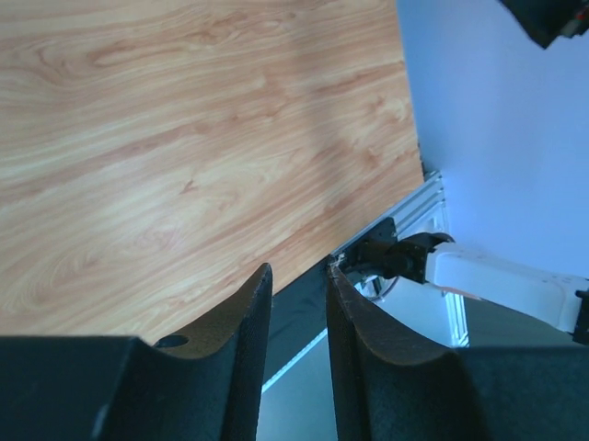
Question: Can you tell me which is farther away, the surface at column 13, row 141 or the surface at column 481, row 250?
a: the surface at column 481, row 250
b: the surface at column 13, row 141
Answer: a

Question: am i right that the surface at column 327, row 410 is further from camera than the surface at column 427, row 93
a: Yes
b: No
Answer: b

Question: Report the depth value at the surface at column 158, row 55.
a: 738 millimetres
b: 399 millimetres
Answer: b

